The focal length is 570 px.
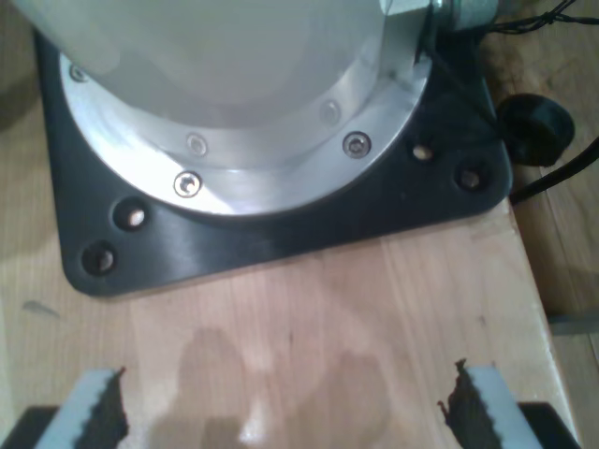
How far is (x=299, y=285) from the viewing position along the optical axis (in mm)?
185

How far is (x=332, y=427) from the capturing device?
0.18 metres

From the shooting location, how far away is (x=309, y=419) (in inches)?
6.97

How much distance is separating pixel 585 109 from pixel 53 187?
934 millimetres

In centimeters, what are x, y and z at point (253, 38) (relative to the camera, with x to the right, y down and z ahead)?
(-0.9, -3.8, 11.4)

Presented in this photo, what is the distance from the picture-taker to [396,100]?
0.584ft

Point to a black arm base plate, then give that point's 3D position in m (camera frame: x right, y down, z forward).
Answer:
(270,233), at (-0.010, 0.001, 0.185)

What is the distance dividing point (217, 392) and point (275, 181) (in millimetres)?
69

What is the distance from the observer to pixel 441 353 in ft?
0.58

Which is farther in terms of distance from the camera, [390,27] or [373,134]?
[373,134]

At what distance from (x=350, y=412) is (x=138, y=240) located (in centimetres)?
8.7

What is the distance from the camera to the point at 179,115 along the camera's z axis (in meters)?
0.14

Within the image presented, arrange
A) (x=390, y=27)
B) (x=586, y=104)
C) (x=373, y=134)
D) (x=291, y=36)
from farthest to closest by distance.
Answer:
1. (x=586, y=104)
2. (x=373, y=134)
3. (x=390, y=27)
4. (x=291, y=36)

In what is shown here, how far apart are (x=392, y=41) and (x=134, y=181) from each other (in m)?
0.09

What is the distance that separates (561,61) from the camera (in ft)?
3.12

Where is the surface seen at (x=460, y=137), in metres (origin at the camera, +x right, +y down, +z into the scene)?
(0.052, -0.030, 0.187)

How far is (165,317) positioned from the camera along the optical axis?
186 mm

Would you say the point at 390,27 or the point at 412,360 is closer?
the point at 390,27
